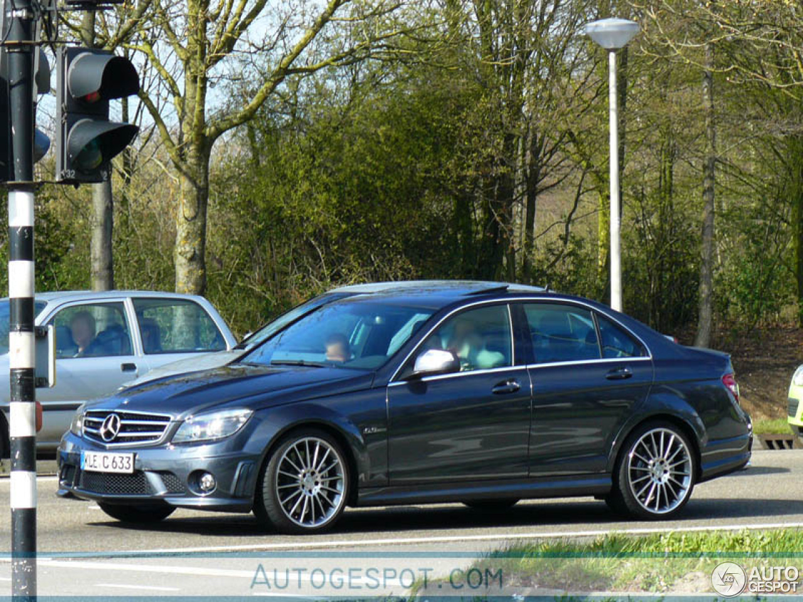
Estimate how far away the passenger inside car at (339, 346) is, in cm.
2009.4
